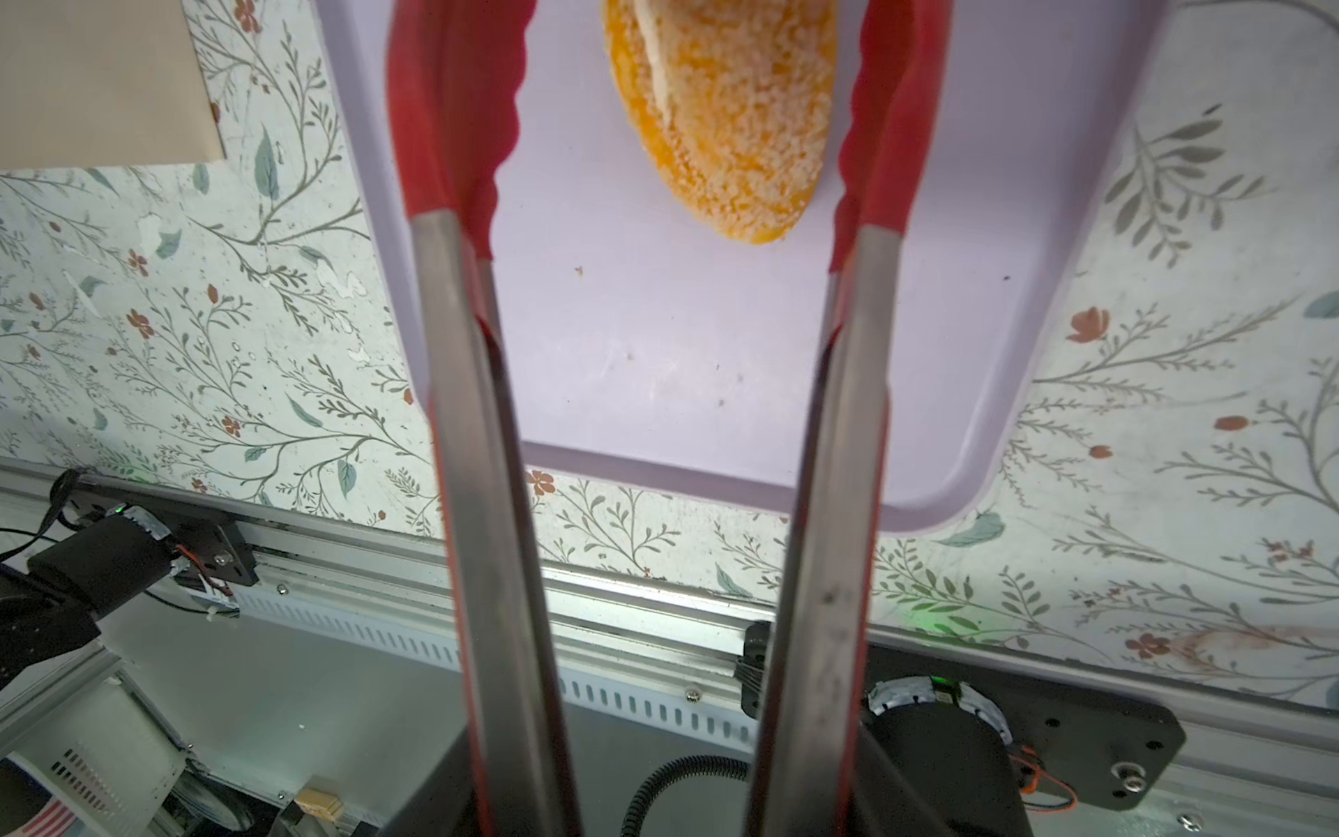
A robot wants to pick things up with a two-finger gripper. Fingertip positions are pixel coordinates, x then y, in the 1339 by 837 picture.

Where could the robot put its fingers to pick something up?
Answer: [[971, 359], [1057, 388]]

